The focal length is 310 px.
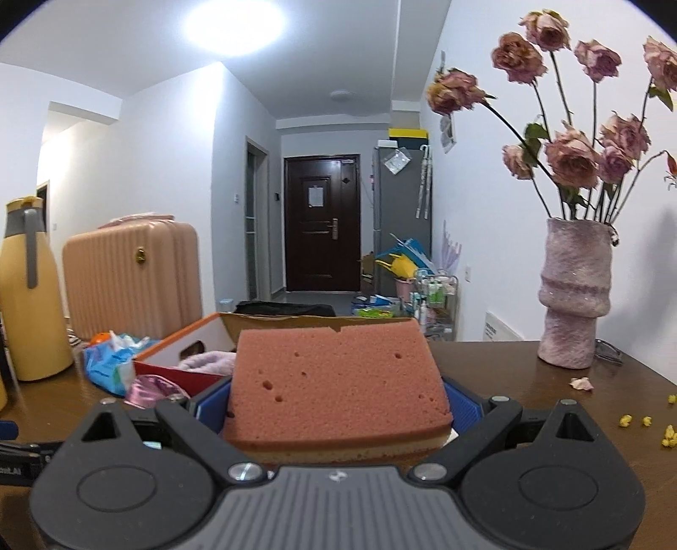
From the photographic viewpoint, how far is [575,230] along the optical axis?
0.363m

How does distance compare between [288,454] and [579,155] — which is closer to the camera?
[288,454]

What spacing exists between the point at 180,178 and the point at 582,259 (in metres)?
3.000

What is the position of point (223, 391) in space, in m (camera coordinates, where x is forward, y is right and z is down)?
(0.113, -0.045, 0.033)

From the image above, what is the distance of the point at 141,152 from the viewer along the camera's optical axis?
2.434 metres

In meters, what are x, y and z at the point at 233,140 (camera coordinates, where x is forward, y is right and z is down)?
(2.813, -1.094, -1.709)

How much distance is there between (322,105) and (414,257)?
273.2 cm

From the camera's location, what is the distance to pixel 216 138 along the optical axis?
243.3 centimetres

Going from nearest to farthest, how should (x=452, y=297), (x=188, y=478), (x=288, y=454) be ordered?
(x=188, y=478)
(x=288, y=454)
(x=452, y=297)

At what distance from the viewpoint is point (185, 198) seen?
2511 millimetres

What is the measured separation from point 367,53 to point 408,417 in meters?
3.244

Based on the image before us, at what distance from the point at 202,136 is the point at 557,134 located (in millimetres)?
2911

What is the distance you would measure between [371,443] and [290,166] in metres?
4.870

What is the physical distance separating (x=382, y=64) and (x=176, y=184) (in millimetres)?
2335

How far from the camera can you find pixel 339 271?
4728mm

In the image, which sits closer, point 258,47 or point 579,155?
point 579,155

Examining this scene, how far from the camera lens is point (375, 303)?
2.868 metres

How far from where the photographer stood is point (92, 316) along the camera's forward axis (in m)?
0.481

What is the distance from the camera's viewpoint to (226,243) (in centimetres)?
290.8

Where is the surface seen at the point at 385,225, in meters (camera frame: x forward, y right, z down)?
(2.874, 0.427, -0.751)

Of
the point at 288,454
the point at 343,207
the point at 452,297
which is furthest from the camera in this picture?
the point at 343,207

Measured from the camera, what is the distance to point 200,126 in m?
2.356
